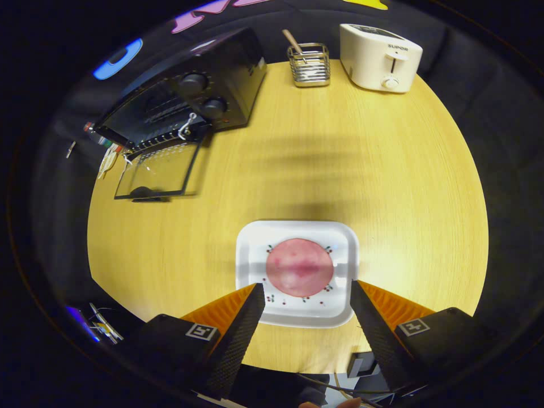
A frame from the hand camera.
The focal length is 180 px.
### Estimate depth: the white square plate located at (256, 243).
A. 95.7 centimetres
B. 23.7 centimetres
C. 47.6 centimetres
B

### Estimate depth: the spot at (419, 126).
A. 11.9 centimetres
B. 23.5 centimetres
B

### Estimate depth: the spot at (294, 136).
A. 15.7 centimetres
B. 28.7 centimetres
B

### Estimate depth: the black toaster oven located at (194, 93).
A. 20.1 centimetres
B. 33.5 centimetres
A

### Estimate depth: the round wooden table located at (392, 170).
A. 8.0 centimetres
B. 22.5 centimetres
C. 4.8 centimetres
D. 13.4 centimetres
B

### Estimate depth: the spot at (421, 316).
A. 5.6 centimetres
B. 10.7 centimetres
C. 20.2 centimetres
A

